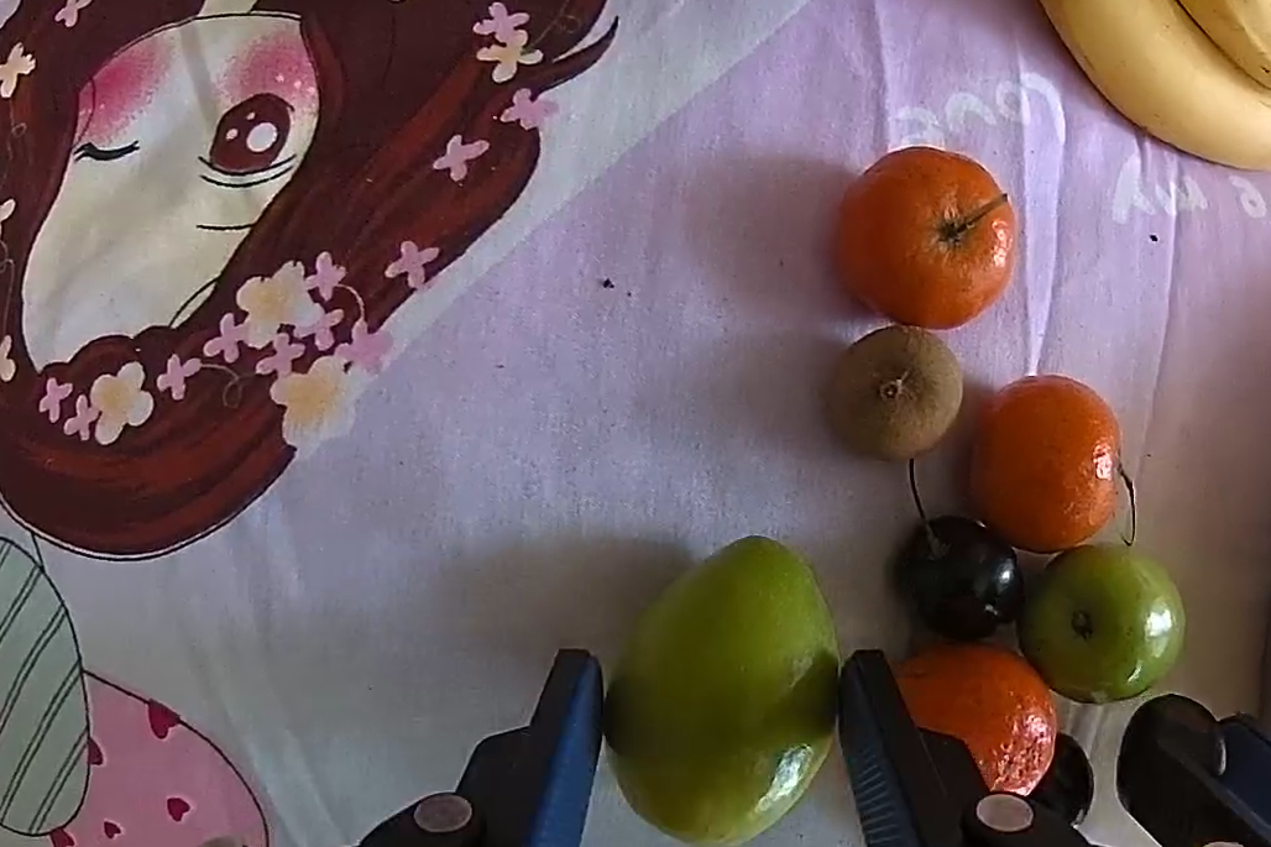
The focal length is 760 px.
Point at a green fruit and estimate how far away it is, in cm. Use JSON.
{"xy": [720, 696], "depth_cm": 11.6}
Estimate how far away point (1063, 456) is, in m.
0.138
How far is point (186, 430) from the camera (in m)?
0.127
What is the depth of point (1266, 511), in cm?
18.5
